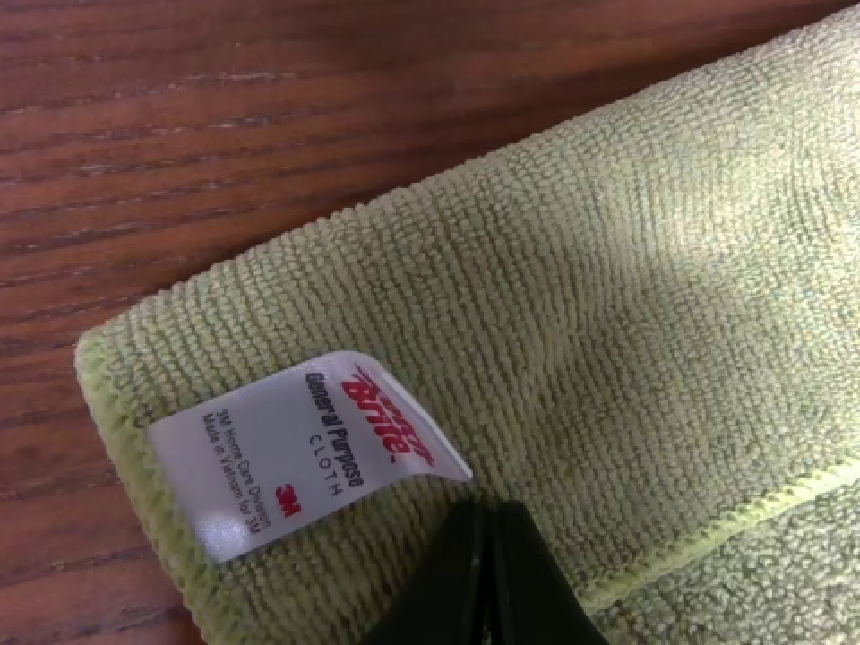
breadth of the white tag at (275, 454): 0.023 meters.
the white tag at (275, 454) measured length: 0.038 meters.
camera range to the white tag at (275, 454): 0.087 meters.
